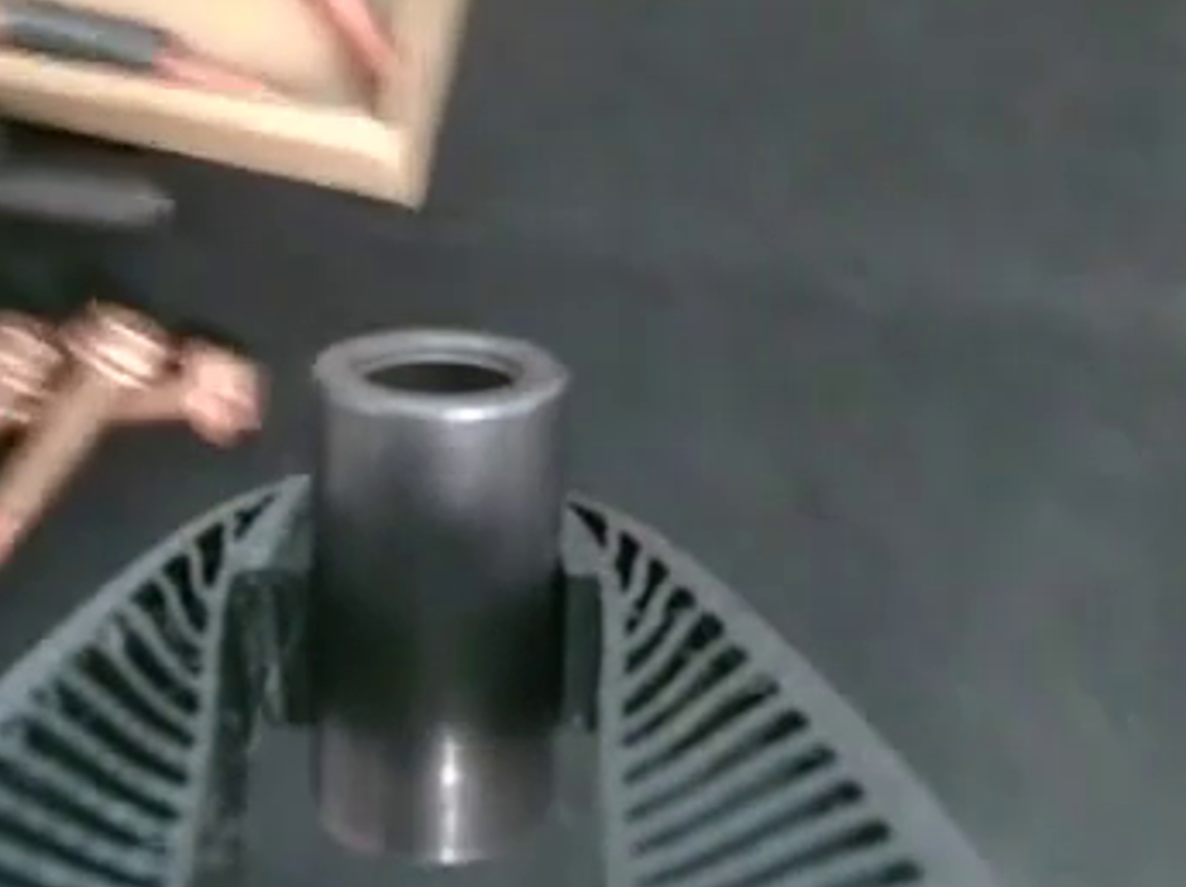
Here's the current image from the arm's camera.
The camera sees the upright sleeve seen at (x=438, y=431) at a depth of five inches.
